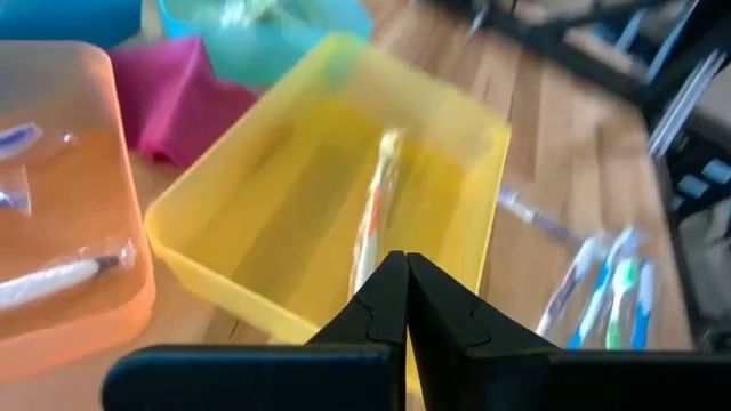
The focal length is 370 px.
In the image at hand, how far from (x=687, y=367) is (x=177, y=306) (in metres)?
0.252

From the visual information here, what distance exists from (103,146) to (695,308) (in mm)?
567

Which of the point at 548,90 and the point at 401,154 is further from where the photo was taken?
the point at 548,90

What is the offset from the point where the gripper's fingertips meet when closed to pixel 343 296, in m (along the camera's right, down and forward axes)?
(-0.028, 0.045, 0.161)

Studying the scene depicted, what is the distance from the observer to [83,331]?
20.6 cm

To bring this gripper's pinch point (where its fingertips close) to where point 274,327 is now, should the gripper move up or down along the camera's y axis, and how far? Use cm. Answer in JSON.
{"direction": "down", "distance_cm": 5.2}

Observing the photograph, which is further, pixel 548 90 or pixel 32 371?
pixel 548 90

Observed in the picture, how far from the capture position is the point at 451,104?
34.9 cm

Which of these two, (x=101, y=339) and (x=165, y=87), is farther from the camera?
(x=165, y=87)

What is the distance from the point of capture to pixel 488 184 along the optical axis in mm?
307

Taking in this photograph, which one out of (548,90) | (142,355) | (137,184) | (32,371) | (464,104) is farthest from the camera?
(548,90)

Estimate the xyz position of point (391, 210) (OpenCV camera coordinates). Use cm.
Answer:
(2.0, 0.2, 32.5)

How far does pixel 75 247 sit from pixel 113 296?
4.2 centimetres

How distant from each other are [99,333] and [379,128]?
282 millimetres

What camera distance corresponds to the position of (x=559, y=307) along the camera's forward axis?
0.325 m

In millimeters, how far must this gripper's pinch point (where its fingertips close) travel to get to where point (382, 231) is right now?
195

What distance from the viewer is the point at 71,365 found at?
19.9cm

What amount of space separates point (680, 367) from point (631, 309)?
15.50 inches

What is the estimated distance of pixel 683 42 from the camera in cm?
56.4

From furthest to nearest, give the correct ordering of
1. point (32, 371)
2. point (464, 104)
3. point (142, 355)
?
point (464, 104) → point (32, 371) → point (142, 355)

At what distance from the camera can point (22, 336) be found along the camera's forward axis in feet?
0.623

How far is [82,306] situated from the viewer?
8.40 inches

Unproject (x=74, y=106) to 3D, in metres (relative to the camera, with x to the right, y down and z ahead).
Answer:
(-0.208, -0.072, 0.259)

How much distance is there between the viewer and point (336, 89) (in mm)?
369

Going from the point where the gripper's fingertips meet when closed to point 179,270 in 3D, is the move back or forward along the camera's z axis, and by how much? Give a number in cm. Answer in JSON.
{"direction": "forward", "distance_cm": 8.8}

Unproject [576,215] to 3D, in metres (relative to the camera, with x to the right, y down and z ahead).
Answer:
(0.229, 0.007, 0.405)

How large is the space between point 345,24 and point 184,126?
8.59 inches
